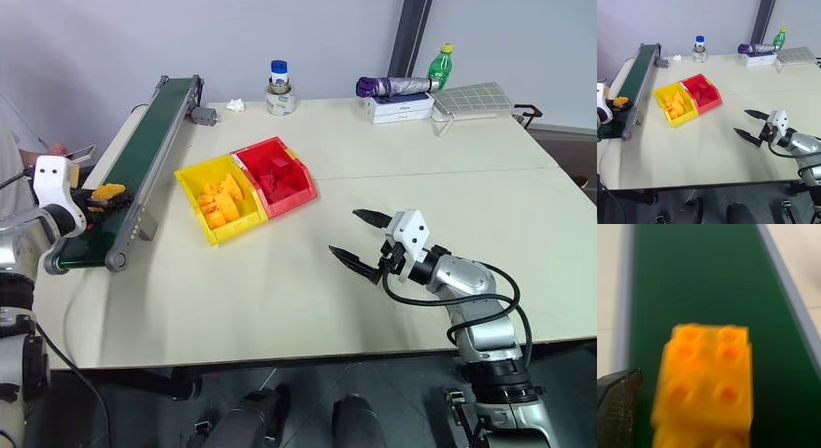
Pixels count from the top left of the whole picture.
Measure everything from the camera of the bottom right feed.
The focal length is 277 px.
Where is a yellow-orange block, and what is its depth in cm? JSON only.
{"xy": [703, 411], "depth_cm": 8.6}
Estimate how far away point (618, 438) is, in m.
0.079
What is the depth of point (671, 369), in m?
0.101
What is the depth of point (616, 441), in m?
0.078
